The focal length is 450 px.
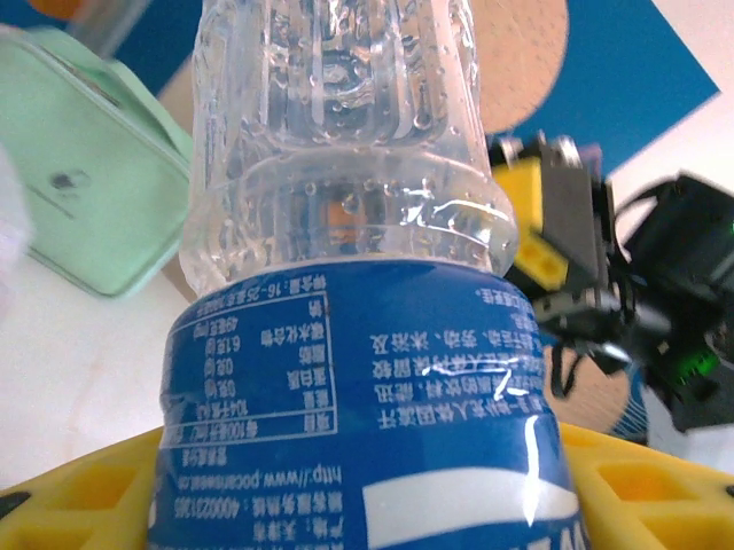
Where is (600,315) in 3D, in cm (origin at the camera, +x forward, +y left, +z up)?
(26.5, -13.7, -2.4)

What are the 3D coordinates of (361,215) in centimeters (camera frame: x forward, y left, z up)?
(7.0, 0.1, 0.9)

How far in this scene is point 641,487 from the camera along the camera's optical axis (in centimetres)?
6.9

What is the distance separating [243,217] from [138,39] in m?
0.768

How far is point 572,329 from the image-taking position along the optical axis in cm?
26.8

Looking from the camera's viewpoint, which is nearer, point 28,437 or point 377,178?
point 377,178

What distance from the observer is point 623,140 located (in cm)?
58.4

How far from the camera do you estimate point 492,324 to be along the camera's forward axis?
6.2 centimetres

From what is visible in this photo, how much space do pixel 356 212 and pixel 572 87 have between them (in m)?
0.623

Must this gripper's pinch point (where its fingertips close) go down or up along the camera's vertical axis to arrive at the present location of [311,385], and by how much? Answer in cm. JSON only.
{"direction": "up", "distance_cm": 2.1}

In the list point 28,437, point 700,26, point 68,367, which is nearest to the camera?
point 28,437

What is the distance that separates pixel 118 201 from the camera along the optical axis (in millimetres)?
506

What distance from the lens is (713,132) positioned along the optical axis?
0.560 metres

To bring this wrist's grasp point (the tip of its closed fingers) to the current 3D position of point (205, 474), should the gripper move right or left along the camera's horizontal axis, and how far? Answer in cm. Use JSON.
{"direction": "left", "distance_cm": 2.2}

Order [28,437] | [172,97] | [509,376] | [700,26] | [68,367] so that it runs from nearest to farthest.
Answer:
[509,376] < [28,437] < [68,367] < [700,26] < [172,97]

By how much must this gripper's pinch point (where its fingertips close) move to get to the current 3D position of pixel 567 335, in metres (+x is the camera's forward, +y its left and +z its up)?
(0.181, -0.120, -0.002)

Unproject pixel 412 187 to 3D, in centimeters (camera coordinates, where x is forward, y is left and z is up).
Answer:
(7.2, -0.7, 1.4)

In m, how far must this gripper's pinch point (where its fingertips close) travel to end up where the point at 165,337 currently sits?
0.607

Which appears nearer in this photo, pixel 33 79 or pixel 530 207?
pixel 530 207

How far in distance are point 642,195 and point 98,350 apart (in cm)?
57.5

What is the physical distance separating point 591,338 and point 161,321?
56.5 centimetres

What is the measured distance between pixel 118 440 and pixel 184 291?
0.908 feet

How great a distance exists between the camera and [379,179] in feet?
0.236

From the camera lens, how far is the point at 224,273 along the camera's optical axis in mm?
77

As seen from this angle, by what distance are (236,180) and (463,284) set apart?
0.043 meters

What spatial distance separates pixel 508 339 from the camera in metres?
0.063

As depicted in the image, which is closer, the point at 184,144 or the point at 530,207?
the point at 530,207
